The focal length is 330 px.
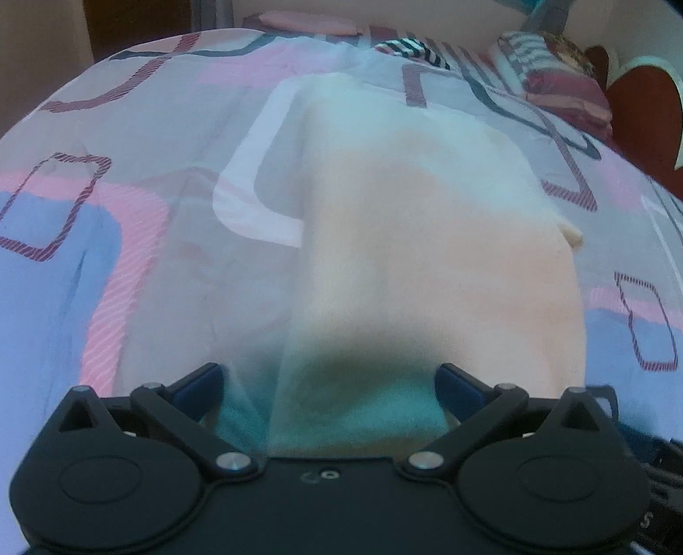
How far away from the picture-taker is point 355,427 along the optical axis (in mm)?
115

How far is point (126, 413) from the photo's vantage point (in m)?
0.076

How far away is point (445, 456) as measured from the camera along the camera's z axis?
0.197 ft

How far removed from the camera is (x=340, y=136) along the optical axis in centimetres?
17.9

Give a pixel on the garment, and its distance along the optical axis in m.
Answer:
(427, 238), 0.158 m

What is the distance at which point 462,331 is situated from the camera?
0.146m

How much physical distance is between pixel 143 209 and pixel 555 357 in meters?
0.269

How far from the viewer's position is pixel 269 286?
0.175 m

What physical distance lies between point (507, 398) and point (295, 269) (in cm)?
13.1

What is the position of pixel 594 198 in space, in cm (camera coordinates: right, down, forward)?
(32.4, -10.4, 31.7)

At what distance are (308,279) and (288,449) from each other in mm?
70

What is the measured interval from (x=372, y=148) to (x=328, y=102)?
0.064 metres

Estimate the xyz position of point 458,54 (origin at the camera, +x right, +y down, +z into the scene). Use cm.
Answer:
(62.0, -117.9, 134.4)

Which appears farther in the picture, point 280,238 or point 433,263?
point 280,238

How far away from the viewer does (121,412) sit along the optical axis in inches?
2.96

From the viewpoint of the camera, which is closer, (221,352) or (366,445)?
(366,445)

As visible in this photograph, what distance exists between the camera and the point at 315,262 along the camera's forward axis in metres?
0.141

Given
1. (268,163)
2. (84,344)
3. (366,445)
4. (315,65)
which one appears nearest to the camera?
(366,445)
